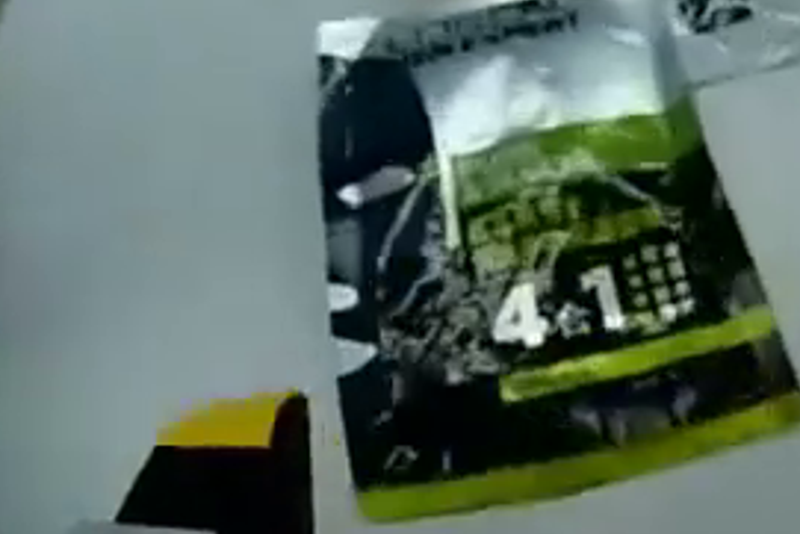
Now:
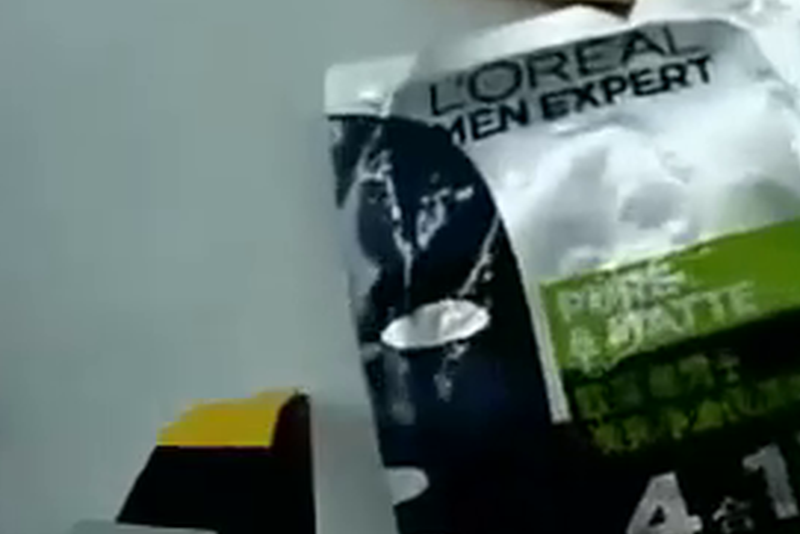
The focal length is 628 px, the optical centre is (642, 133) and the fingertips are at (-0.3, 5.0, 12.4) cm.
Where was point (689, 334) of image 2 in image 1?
[548, 188]
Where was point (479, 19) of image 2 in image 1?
out of view
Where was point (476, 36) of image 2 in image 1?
[423, 7]
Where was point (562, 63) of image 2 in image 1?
[479, 19]
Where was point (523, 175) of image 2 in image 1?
[446, 89]
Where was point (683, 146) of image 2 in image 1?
[555, 68]
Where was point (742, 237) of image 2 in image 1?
[591, 125]
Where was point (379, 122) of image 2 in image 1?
[352, 61]
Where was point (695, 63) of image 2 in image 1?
[568, 16]
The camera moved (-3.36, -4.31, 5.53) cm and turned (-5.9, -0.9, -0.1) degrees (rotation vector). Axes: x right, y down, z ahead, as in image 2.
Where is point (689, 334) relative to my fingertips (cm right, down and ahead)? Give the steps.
In image 1: (548, 188)
Lens distortion: small
Corrected for the turn = (548, 188) rotated by (5.9, 0.9, 0.1) degrees = (558, 123)
Parallax in y = 123 − 334 = -211 px
Pixels from centre = 123 − 133 = -10 px
Depth = (focal length × move down − pixels from centre × move ahead) ÷ parallax = (628 × (-4.31) − (-10) × 5.53) ÷ (-211) = (-2706.68 − (-55.3)) ÷ (-211) = -2651.38 ÷ (-211) = 12.6 cm
Right of the camera ≈ 1.0 cm
Down from the camera ≈ 4.2 cm
Offset = (right, down, depth) − fingertips = (1.0, 4.2, 12.6) − (-0.3, 5.0, 12.4) = (1.3, -0.8, 0.2) cm
Between the fingers? yes
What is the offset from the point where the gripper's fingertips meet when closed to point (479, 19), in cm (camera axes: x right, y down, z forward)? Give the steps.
In image 1: out of view, so can't triangulate
Estimated depth ≈ 15.7 cm
Right of the camera ≈ -4.2 cm
Down from the camera ≈ -3.0 cm
Offset = (right, down, depth) − fingertips = (-4.2, -3.0, 15.7) − (-0.3, 5.0, 12.4) = (-3.9, -8.0, 3.3) cm
Between the fingers? no
